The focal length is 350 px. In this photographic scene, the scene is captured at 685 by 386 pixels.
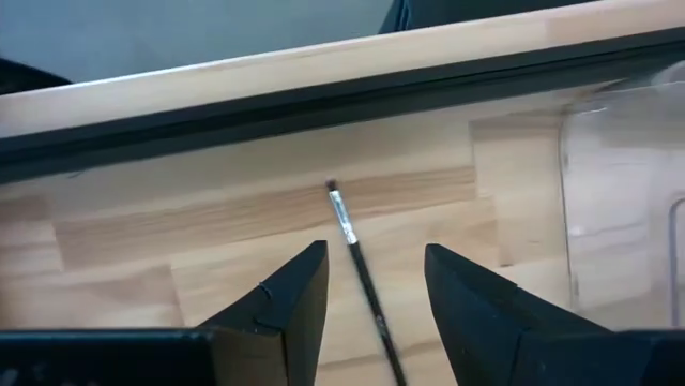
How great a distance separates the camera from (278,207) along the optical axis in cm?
18.6

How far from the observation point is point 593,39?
181mm

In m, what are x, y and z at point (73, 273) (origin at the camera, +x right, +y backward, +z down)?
(-0.146, -0.184, 0.042)

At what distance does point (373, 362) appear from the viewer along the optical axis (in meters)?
0.201

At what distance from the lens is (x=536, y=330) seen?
5.7 cm

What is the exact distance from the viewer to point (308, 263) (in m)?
0.089

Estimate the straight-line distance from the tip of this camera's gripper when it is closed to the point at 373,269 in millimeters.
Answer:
88

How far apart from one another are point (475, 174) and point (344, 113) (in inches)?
3.20

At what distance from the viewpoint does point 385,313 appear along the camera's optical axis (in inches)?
7.79

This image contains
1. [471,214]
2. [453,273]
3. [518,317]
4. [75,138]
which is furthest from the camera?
[471,214]

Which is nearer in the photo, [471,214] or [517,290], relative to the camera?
[517,290]

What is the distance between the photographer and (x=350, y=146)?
0.607 feet

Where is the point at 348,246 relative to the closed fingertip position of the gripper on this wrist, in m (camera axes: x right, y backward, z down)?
(-0.008, -0.082, 0.008)

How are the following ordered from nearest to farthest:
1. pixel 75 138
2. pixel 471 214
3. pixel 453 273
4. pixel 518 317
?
pixel 518 317 → pixel 453 273 → pixel 75 138 → pixel 471 214

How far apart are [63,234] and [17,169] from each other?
0.038 m

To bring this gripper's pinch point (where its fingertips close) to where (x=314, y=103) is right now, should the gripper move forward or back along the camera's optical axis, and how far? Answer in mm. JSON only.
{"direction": "forward", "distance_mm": 55}

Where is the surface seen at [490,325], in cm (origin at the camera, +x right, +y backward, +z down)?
(2.8, -6.7, 2.5)

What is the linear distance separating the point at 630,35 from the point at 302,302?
0.206m

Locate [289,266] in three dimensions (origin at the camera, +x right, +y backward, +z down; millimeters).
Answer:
(-14, -87, 18)

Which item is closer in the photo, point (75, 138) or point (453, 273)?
point (453, 273)

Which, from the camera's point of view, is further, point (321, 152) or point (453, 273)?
point (321, 152)

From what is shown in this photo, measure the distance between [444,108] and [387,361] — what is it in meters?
0.147

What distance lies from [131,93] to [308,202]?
103 mm

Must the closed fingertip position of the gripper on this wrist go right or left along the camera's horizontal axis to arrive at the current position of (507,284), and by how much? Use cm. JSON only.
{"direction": "right", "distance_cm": 2.6}

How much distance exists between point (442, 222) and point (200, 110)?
5.40 inches

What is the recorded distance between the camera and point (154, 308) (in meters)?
0.189

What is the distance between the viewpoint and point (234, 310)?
0.213 ft
